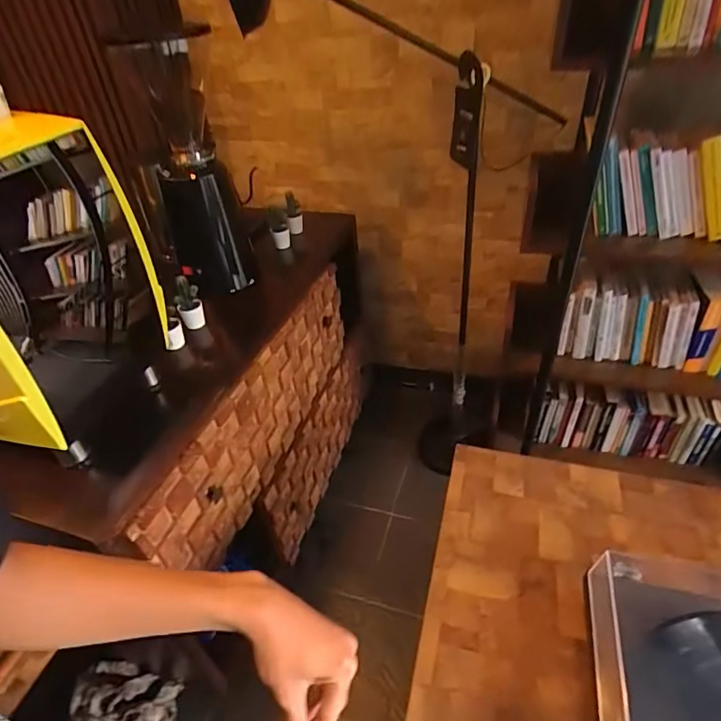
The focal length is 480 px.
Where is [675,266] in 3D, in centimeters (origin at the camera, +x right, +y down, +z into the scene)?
(76.5, -22.8, 117.3)

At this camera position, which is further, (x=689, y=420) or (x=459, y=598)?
(x=689, y=420)

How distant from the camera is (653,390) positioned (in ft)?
4.521

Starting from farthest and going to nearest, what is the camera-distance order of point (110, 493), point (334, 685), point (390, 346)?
point (390, 346) → point (110, 493) → point (334, 685)

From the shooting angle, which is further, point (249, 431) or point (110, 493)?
point (249, 431)

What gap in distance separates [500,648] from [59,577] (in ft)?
1.724

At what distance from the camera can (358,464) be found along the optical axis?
1919mm

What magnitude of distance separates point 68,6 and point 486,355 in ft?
5.014

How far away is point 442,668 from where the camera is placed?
0.609 metres

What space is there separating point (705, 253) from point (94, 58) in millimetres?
1621

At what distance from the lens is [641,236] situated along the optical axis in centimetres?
114.6

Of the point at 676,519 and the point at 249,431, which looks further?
the point at 249,431

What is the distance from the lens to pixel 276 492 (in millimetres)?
1272

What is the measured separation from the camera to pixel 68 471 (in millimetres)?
830

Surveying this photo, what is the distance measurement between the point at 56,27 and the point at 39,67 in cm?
15.7

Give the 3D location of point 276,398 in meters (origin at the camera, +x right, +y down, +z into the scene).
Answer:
(-0.214, 0.096, 1.231)

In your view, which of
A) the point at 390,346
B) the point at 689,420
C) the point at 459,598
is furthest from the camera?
the point at 390,346

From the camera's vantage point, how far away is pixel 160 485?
2.774 feet

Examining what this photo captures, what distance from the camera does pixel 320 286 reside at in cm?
135.8

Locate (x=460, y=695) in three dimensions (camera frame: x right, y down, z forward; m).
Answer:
(0.122, 0.409, 0.590)

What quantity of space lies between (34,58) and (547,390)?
6.027ft

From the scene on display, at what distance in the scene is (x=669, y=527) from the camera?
2.381 ft

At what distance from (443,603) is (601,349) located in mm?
970
